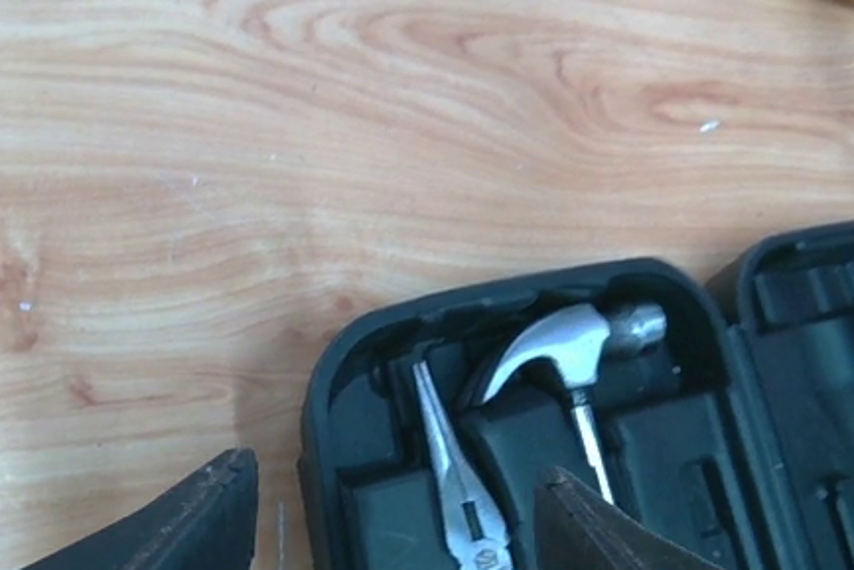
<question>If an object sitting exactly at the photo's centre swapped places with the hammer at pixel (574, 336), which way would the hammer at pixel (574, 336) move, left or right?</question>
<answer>Left</answer>
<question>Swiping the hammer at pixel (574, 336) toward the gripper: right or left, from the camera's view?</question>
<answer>Left</answer>
